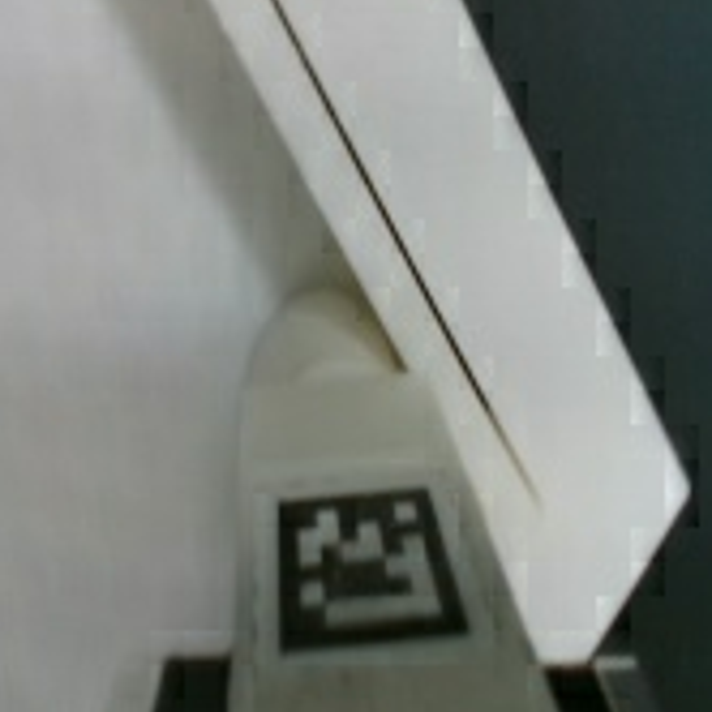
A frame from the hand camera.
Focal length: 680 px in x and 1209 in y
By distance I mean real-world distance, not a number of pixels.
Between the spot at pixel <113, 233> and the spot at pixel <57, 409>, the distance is 0.024 m.
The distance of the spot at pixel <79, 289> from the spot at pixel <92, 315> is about 0.004 m.
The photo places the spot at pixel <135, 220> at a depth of 0.132 m.
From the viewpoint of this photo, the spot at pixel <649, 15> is 0.141 m away.
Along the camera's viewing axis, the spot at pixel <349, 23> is 0.104 m out.
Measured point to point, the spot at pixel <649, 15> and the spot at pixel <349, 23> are 0.072 m apart.
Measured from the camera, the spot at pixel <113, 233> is 0.132 m away.
